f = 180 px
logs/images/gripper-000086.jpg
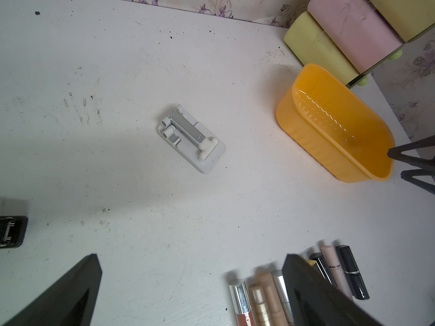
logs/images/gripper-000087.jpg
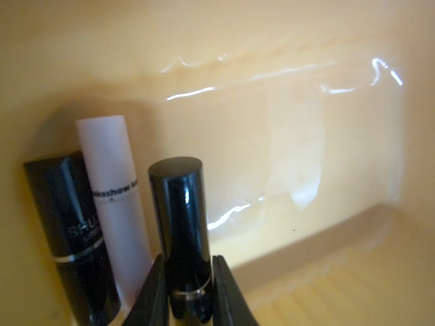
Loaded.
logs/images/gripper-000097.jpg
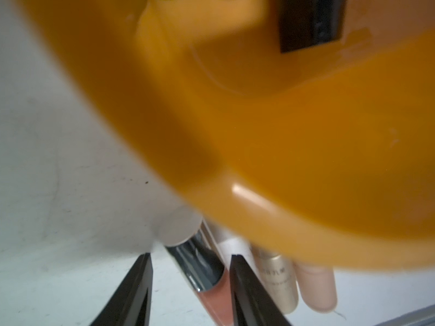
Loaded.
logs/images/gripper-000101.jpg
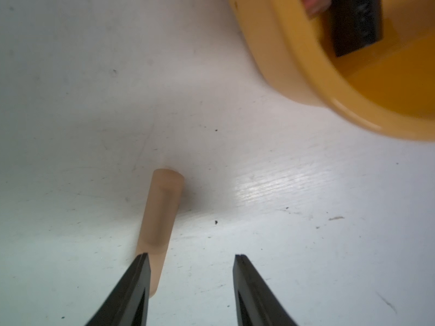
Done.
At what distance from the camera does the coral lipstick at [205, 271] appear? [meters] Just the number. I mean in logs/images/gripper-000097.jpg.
0.082
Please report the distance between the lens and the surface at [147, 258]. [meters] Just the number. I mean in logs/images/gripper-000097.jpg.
0.087
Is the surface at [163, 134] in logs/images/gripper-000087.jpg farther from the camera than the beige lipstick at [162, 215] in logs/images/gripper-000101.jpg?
no
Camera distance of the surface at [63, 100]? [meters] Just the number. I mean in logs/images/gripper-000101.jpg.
0.102
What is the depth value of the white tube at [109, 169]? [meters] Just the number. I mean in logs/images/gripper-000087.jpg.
0.069
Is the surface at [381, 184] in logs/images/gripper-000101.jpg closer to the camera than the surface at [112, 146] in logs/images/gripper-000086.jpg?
yes
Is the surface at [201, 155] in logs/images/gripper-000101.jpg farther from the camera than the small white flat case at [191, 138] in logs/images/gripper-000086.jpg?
no
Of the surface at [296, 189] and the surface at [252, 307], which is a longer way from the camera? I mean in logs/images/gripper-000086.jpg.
surface at [296, 189]
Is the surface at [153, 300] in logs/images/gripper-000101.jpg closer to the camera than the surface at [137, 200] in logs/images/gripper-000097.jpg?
no
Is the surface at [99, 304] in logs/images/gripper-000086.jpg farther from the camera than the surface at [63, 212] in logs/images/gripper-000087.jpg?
yes
